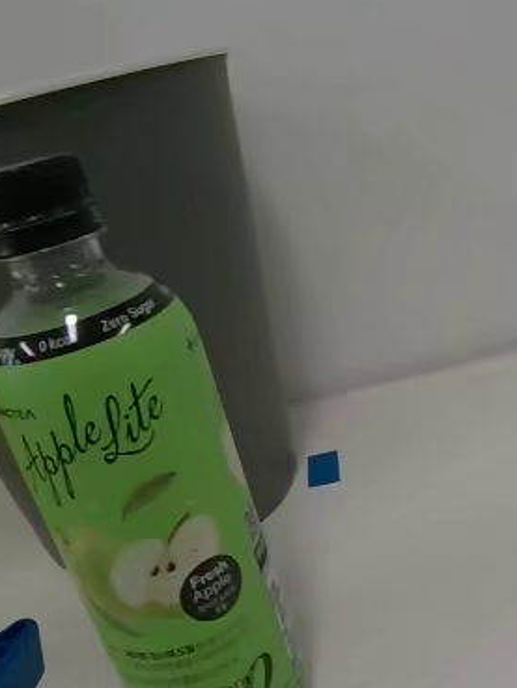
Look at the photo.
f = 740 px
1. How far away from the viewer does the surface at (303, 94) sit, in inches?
Roughly 18.4 in from the viewpoint.
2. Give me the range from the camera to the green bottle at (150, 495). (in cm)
20.5 cm from the camera.
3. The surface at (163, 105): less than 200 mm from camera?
No
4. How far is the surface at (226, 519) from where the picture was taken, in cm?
About 22.1 cm from the camera.
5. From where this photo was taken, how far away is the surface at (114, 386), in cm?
That's 19.5 cm.
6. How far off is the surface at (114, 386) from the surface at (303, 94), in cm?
Just about 32.6 cm.
